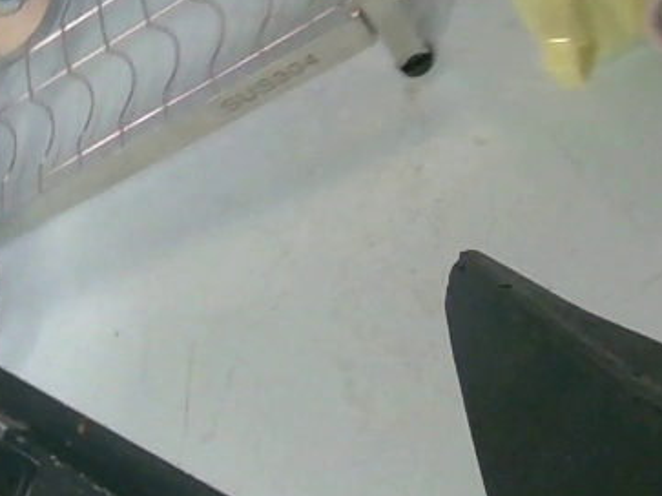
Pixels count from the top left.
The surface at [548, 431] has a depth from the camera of 11.1 cm.
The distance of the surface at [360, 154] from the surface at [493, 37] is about 10.7 cm.
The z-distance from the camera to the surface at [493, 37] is 48.6 cm.
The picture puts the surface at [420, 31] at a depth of 50.8 cm.
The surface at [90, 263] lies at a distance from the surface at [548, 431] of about 50.2 cm.
